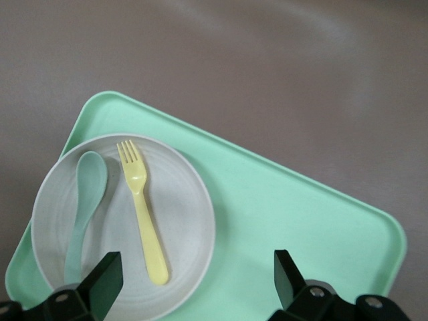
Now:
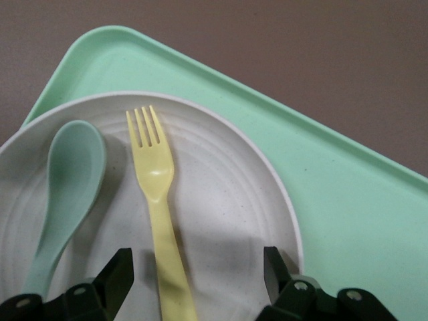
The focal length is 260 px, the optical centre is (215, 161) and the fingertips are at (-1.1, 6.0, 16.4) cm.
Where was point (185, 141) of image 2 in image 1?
[152, 157]
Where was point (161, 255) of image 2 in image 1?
[141, 221]
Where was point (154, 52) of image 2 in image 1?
[133, 104]
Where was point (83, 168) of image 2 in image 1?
[95, 178]
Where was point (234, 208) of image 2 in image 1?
[182, 195]
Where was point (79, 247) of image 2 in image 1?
[98, 219]
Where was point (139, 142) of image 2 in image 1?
[126, 160]
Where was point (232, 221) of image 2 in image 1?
[181, 202]
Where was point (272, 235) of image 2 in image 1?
[203, 210]
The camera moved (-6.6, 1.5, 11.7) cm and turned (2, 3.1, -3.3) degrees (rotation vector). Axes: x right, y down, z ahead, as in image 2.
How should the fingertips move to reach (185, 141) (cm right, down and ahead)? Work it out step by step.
Same point in image 1: (152, 157)
Lens distortion: small
With the camera's turn undone = (152, 157) rotated by (-2, -3.1, 3.3) degrees = (137, 162)
Shift in x = 137 - 185 = -48 px
Pixels from centre = 137 - 215 = -78 px
Depth = (focal length * move right - pixels from centre * move ahead) / shift = (260 * (-6.6) - (-78) * 11.7) / (-48) = (-1716 - (-912.6)) / (-48) = -803.4 / (-48) = 16.7 cm
Right of the camera = (x - centre x) * depth / focal length = (185 - 215) * 16.7 / 260 = -1.9 cm
Down from the camera = (y - centre y) * depth / focal length = (141 - 161) * 16.7 / 260 = -1.3 cm
From the fingertips = (right, down, depth) - fingertips = (-1.9, -1.3, 16.7) - (-1.1, 6.0, 16.4) = (-0.8, -7.3, 0.3) cm
Would closing now pinch that exact spot? no
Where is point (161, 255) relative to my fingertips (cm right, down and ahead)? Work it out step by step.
Same point in image 1: (141, 221)
Lens distortion: small
With the camera's turn undone = (141, 221) rotated by (-2, -3.1, 3.3) degrees = (121, 227)
Shift in x = 121 - 161 = -40 px
Pixels from centre = 121 - 215 = -94 px
Depth = (focal length * move right - pixels from centre * move ahead) / shift = (260 * (-6.6) - (-94) * 11.7) / (-40) = (-1716 - (-1099.8)) / (-40) = -616.2 / (-40) = 15.4 cm
Right of the camera = (x - centre x) * depth / focal length = (161 - 215) * 15.4 / 260 = -3.2 cm
Down from the camera = (y - centre y) * depth / focal length = (255 - 161) * 15.4 / 260 = 5.6 cm
From the fingertips = (right, down, depth) - fingertips = (-3.2, 5.6, 15.4) - (-1.1, 6.0, 16.4) = (-2.1, -0.4, -1.0) cm
Would closing now pinch that exact spot? maybe
